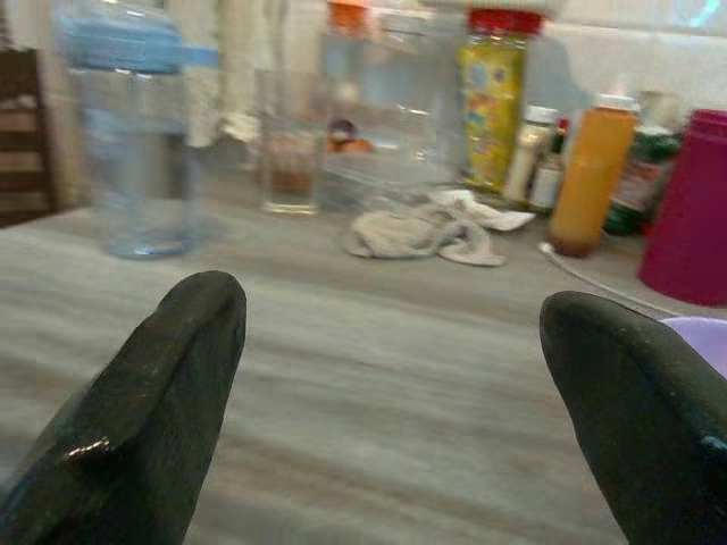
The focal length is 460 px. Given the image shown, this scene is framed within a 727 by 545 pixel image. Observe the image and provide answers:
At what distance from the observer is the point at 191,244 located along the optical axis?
16.18 inches

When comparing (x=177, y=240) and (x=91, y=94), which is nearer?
(x=91, y=94)

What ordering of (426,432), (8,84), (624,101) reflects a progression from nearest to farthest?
1. (426,432)
2. (624,101)
3. (8,84)

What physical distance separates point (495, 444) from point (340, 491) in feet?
0.266

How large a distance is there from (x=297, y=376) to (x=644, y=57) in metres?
0.641

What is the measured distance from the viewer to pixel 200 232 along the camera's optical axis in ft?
1.474

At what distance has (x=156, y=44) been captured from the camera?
0.309 m

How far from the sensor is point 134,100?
0.316 metres

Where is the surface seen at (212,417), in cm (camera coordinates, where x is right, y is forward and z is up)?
(-2.7, 8.1, -2.5)

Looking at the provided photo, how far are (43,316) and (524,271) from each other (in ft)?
1.256

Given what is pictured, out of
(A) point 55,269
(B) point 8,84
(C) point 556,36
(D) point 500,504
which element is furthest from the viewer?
(B) point 8,84

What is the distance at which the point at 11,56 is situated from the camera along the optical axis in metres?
0.828

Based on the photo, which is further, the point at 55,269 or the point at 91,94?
the point at 55,269

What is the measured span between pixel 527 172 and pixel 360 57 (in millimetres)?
300

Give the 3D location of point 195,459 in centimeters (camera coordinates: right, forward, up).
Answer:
(-2.8, 7.4, -3.0)

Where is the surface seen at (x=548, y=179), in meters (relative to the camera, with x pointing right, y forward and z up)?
(0.219, 0.565, 0.114)

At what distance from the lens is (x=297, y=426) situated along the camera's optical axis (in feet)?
0.748

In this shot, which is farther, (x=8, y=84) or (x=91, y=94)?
(x=8, y=84)

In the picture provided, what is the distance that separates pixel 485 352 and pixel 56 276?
0.323m

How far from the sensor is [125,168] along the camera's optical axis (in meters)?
0.332

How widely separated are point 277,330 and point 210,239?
17.5 cm

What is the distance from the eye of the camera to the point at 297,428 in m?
0.227

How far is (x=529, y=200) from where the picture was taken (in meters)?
0.598
